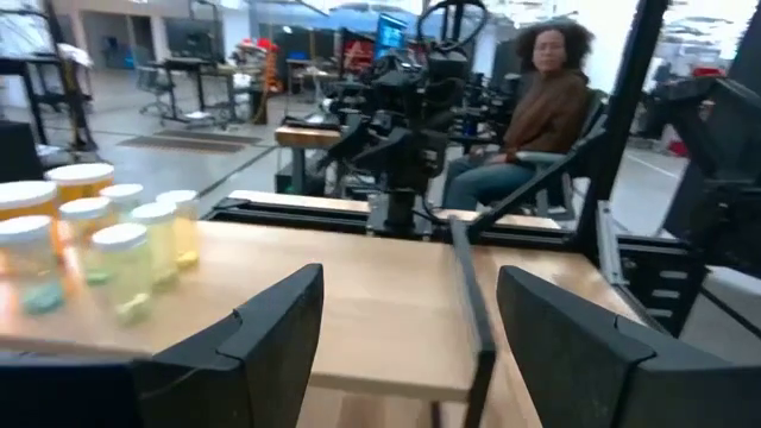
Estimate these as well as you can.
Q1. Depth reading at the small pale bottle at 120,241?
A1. 23.9 cm

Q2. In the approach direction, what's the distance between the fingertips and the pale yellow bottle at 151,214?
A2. 16.1 cm

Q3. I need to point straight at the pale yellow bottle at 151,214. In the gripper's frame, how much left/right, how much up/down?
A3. left by 17.7 cm, then down by 3.7 cm

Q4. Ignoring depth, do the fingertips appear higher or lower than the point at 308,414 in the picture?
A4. higher

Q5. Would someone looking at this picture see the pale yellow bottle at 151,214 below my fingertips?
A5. no

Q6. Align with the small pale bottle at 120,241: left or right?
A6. left

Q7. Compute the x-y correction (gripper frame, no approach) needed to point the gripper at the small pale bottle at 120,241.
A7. left by 17.5 cm, then down by 4.1 cm

